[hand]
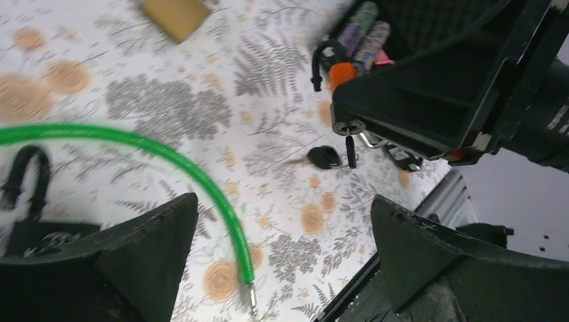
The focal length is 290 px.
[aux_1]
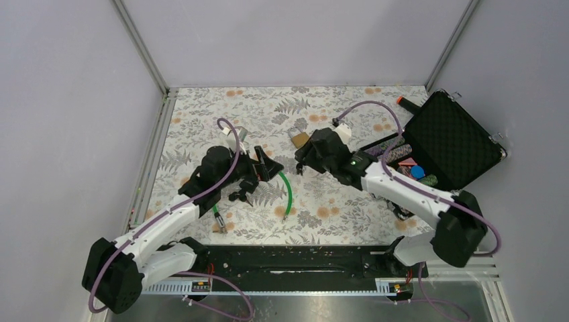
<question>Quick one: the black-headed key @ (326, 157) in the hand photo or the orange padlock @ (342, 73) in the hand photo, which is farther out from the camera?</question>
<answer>The black-headed key.</answer>
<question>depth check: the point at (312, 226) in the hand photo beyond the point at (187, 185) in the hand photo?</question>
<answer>Yes.</answer>
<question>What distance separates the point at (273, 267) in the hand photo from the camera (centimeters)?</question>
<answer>34.2 centimeters.</answer>
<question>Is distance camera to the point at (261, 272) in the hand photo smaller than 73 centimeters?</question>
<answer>Yes.</answer>
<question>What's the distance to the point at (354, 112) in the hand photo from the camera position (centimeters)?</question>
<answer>18.3 centimeters.</answer>
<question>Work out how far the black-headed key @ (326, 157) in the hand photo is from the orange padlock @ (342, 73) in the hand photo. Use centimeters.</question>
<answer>24.1 centimeters.</answer>
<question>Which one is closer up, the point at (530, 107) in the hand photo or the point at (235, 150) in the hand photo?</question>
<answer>The point at (530, 107) in the hand photo.</answer>
